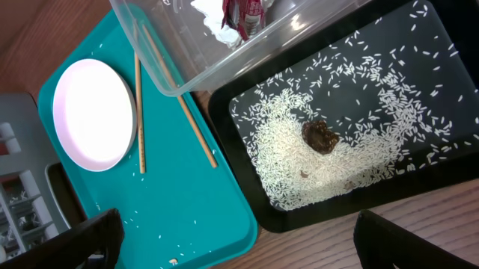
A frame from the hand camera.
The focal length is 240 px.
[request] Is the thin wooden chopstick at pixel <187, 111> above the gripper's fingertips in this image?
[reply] yes
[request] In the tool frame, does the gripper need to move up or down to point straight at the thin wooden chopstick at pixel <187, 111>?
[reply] down
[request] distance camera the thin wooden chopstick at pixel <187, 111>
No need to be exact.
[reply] 14 inches
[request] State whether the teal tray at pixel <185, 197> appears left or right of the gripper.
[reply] left
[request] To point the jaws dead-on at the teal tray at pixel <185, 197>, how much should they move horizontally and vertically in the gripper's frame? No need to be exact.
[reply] left 3 inches and down 7 inches
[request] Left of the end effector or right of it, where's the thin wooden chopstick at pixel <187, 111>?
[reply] left
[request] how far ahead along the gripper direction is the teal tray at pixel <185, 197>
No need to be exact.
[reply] 9 inches
